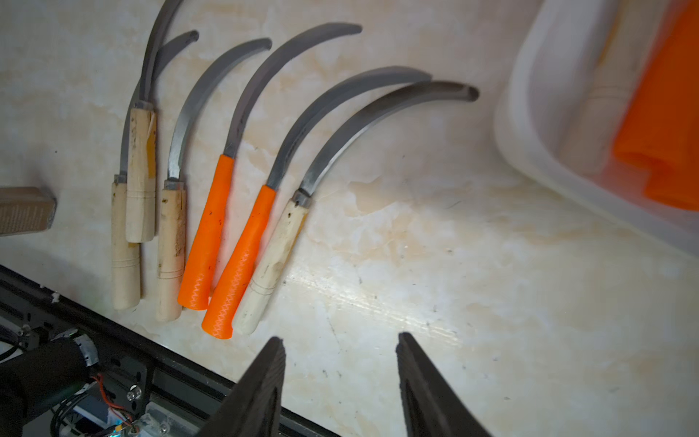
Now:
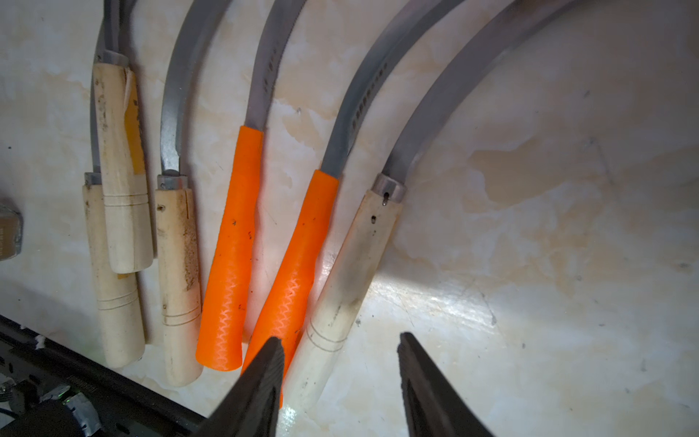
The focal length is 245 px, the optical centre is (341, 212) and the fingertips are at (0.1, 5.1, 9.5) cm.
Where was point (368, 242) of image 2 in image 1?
[286, 228]
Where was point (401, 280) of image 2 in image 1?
[310, 255]
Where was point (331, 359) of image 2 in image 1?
[262, 300]
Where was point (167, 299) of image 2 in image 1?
[162, 260]
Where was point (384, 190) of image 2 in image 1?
[296, 199]
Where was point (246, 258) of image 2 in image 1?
[216, 236]
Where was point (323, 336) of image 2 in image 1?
[258, 284]
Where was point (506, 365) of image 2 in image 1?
[366, 309]
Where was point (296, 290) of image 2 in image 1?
[246, 258]
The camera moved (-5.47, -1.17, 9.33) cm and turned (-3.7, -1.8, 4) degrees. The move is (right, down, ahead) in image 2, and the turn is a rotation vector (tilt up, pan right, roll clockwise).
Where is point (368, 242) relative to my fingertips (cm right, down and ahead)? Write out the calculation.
In image 1: (286, 228)
Lens distortion: small
With the camera's turn undone = (286, 228) rotated by (3.7, 1.8, -4) degrees = (295, 216)
Disparity in x = 295 - 368 = -73 px
Pixels from centre = 295 - 341 = -46 px
Depth = (focal length * move right - pixels from centre * move ahead) / disparity = (245 * (-5.47) - (-46) * 9.33) / (-73) = (-1340.15 - (-429.18)) / (-73) = -910.97 / (-73) = 12.5 cm
Right of the camera = (x - centre x) * depth / focal length = (368 - 341) * 12.5 / 245 = 1.4 cm
Down from the camera = (y - centre y) * depth / focal length = (242 - 212) * 12.5 / 245 = 1.5 cm
Offset = (right, down, depth) - fingertips = (1.4, 1.5, 12.5) - (0.1, 5.1, 9.5) = (1.3, -3.6, 3.0) cm
Is that point where the fingertips would close? no
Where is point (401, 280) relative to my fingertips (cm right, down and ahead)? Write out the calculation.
In image 1: (310, 255)
Lens distortion: small
With the camera's turn undone = (310, 255) rotated by (3.7, 1.8, -4) degrees = (321, 241)
Disparity in x = 321 - 401 = -80 px
Pixels from centre = 321 - 341 = -20 px
Depth = (focal length * move right - pixels from centre * move ahead) / disparity = (245 * (-5.47) - (-20) * 9.33) / (-80) = (-1340.15 - (-186.6)) / (-80) = -1153.55 / (-80) = 14.4 cm
Right of the camera ≈ 3.5 cm
Down from the camera ≈ 3.8 cm
Offset = (right, down, depth) - fingertips = (3.5, 3.8, 14.4) - (0.1, 5.1, 9.5) = (3.4, -1.3, 4.9) cm
Is that point where the fingertips would close? no
